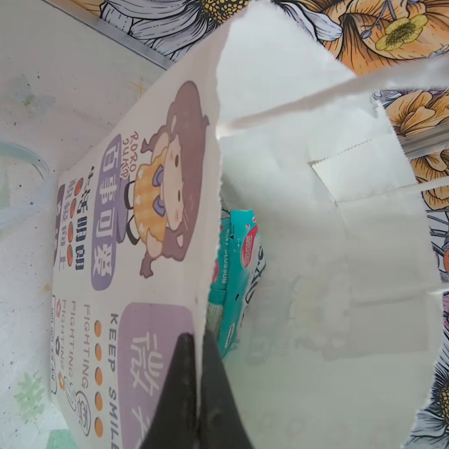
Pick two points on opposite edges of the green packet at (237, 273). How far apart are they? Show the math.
Real size ≈ 11.3 cm
Edges: (224, 355), (248, 210)
Size in the image = √((248 − 224)² + (355 − 210)²) = 147 px
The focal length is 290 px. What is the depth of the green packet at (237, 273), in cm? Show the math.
Depth = focal length × real size / size in the image = 290 × 11.3 / 147 = 22.3 cm
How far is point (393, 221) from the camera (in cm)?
21.3
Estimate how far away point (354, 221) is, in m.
0.230
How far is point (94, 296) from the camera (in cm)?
17.6
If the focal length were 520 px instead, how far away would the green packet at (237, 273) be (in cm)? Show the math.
Depth = focal length × real size / size in the image = 520 × 11.3 / 147 = 40.0 cm
